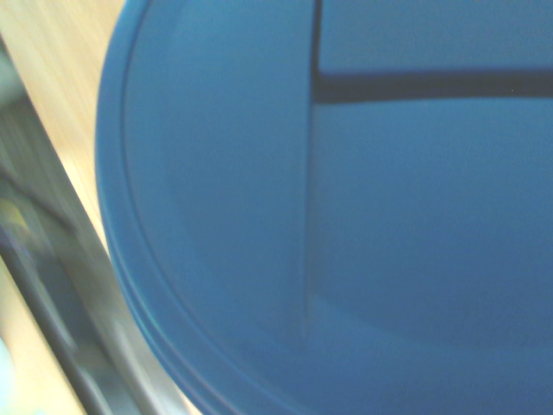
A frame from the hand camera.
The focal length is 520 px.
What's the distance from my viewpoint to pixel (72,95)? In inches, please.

around 21.9 in

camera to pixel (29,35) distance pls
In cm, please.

around 57.1 cm

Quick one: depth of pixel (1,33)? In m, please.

around 0.572 m

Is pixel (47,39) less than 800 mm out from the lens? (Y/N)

Y

